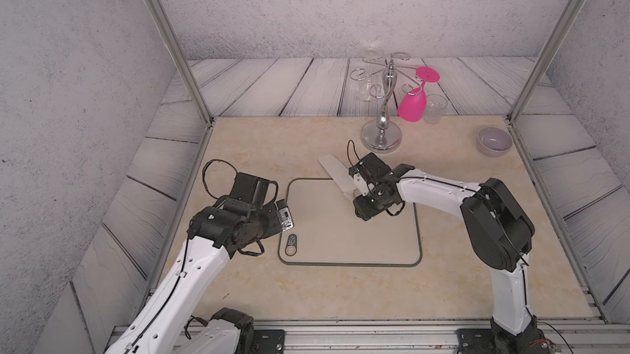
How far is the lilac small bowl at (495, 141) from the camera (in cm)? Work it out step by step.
Edge pixels: (476, 141), (514, 141)
Physical size ≈ 13.3 cm
Size in the image = 514 − 476 = 38 px
Focal length ≈ 320 px
Distance from the camera = focal length × physical size ÷ size in the image = 320 × 13.3 ÷ 38 = 112.0 cm
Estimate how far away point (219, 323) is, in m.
0.64
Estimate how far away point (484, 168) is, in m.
1.09
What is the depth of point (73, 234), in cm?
65.4
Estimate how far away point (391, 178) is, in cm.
71.4
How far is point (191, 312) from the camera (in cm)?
46.0
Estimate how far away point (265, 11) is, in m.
0.96
